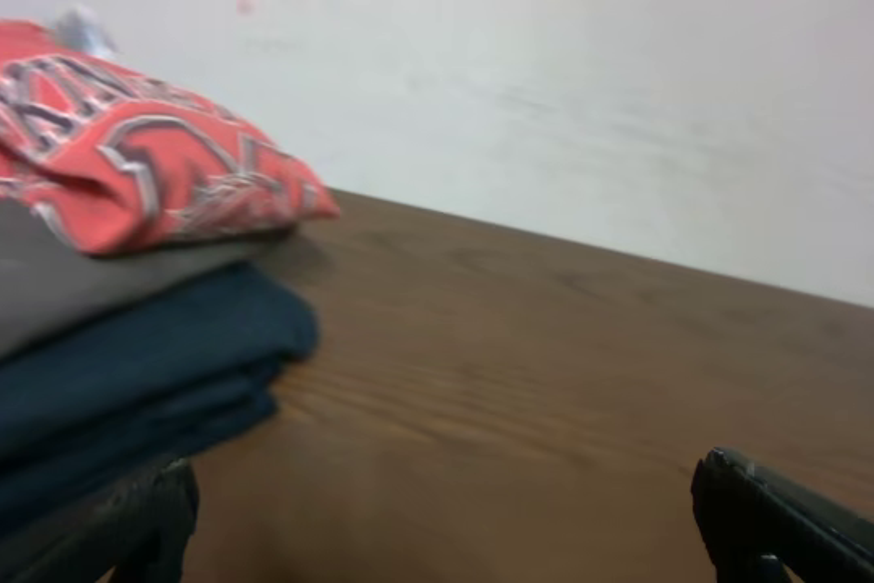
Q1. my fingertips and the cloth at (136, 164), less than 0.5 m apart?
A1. yes

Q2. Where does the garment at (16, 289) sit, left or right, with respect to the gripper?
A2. left

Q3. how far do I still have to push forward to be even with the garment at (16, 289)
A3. 4.5 in

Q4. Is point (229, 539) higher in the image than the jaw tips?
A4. no

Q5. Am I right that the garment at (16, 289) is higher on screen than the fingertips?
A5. yes

